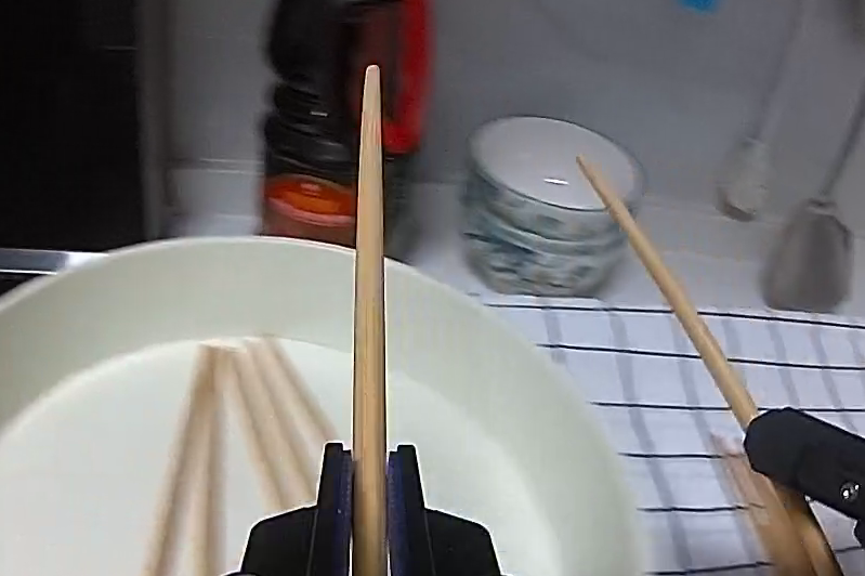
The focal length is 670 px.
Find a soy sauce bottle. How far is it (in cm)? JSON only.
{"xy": [353, 5], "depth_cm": 32.7}
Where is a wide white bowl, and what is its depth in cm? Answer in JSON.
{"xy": [10, 480], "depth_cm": 25.8}
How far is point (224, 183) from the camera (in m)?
0.482
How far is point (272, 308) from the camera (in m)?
0.343
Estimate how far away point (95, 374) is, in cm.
31.5
